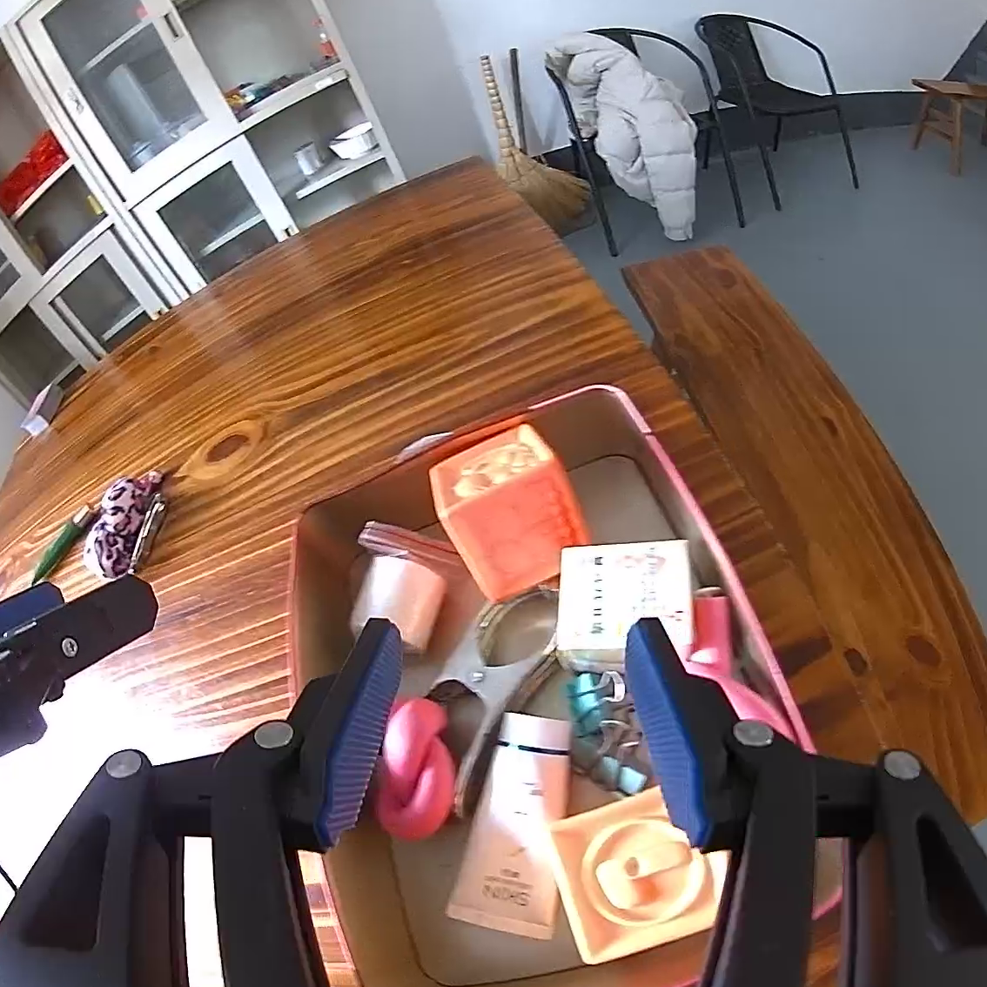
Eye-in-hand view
[request] Which half of the photo should I crop off to keep the coat, right or left? Return JSON.
[reply] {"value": "left"}
[request] Would the coat be in the half of this photo touching the neighbouring image if the neighbour went on the left? Return JSON.
[reply] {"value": "no"}
[request] After applying np.flipud to the image, which would appear higher, the orange cube @ <510, 507> or the pink knot? Return JSON.
[reply] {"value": "the pink knot"}
[request] Sweeping your gaze down the frame from its upper edge, which would you notice first, the orange cube @ <510, 507> or the pink knot? Return JSON.
[reply] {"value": "the orange cube"}
